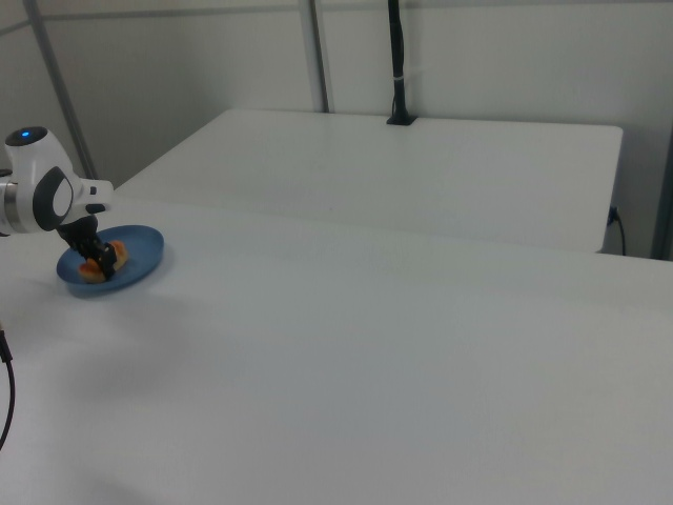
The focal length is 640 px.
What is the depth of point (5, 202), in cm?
102.4
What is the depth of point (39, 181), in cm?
104.1
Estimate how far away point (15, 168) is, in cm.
104.2
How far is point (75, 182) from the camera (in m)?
1.152
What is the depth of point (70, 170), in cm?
113.1
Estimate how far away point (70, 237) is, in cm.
120.9
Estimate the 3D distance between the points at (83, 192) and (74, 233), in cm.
8.6
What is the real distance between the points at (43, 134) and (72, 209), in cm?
15.0
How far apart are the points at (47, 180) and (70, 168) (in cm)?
8.5
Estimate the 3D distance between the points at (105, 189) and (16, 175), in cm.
17.8
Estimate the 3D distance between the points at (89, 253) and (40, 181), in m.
0.249
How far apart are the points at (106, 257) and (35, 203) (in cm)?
24.3
